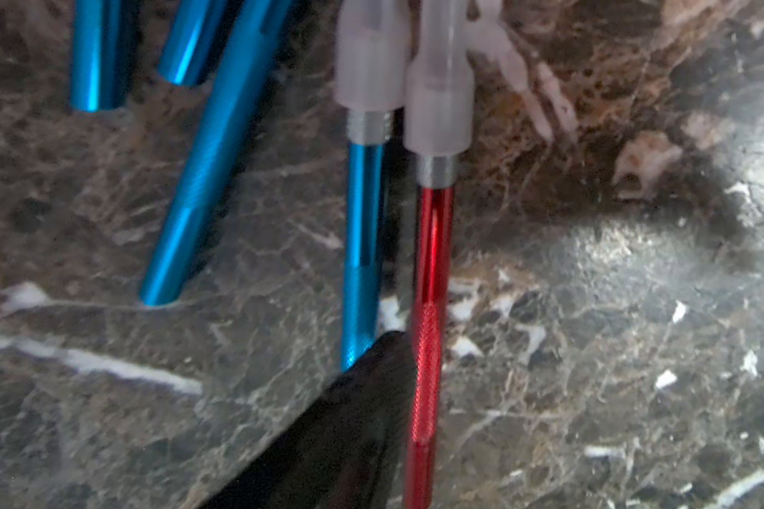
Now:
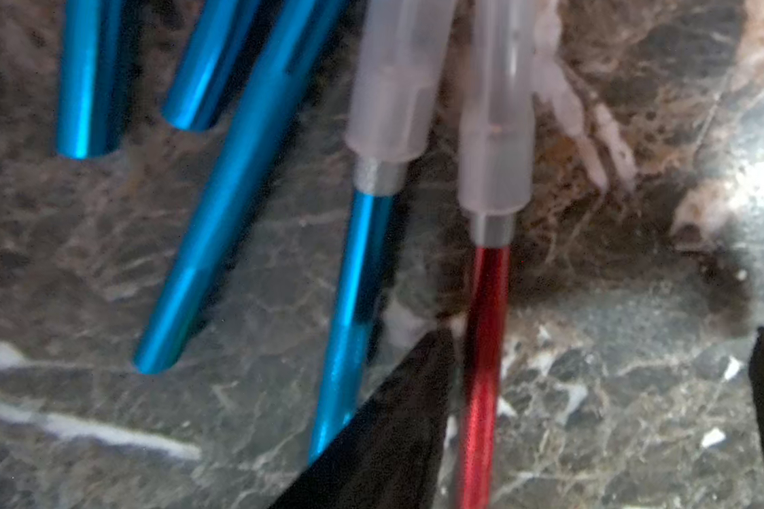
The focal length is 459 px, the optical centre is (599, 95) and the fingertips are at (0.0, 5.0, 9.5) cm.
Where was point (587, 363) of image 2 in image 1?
[544, 305]
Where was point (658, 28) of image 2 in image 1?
out of view
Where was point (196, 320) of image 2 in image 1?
[193, 263]
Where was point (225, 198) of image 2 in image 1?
[212, 151]
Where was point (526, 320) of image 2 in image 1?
[486, 264]
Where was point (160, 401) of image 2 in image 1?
[164, 338]
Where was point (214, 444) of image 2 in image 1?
[213, 379]
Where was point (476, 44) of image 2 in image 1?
[421, 6]
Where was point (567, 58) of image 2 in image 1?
[509, 20]
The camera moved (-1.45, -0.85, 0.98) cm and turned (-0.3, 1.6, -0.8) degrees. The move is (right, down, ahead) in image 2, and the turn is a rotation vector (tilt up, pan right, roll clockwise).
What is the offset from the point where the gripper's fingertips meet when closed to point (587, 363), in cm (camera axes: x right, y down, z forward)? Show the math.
Same point in image 1: (544, 305)
Lens distortion: small
Without the rotation = (544, 305) rotated by (0.3, -1.6, 0.8) degrees = (528, 302)
Parallax in y = 302 - 363 = -61 px
Pixels from centre = 302 - 95 = 207 px
Depth = (focal length · move down - pixels from centre · move ahead) / parallax = (459 · (-0.85) - 207 · 0.98) / (-61) = (-390.15 - 202.86) / (-61) = -593.01 / (-61) = 9.7 cm
Right of the camera ≈ -0.2 cm
Down from the camera ≈ 5.3 cm
From the fingertips = (right, down, depth) - fingertips = (-0.2, 5.3, 9.7) - (0.0, 5.0, 9.5) = (-0.2, 0.3, 0.2) cm
Is that point where the fingertips would close? yes
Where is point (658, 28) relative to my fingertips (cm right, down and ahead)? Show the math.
Same point in image 1: out of view, so can't triangulate
Depth ≈ 8.0 cm
Right of the camera = (x - centre x) · depth / focal length = (658 - 599) · 8.0 / 459 = 1.0 cm
Down from the camera = (y - centre y) · depth / focal length = (28 - 95) · 8.0 / 459 = -1.2 cm
From the fingertips = (right, down, depth) - fingertips = (1.0, -1.2, 8.0) - (0.0, 5.0, 9.5) = (1.0, -6.2, -1.5) cm
Is that point where the fingertips would close? no
